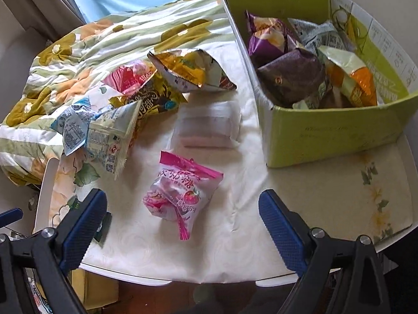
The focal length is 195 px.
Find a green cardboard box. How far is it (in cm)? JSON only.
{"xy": [339, 131], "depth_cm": 14.2}
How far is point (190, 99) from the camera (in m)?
0.342
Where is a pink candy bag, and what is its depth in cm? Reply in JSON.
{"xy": [181, 191], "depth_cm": 22.1}
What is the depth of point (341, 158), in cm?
20.3
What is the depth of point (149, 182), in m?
0.286
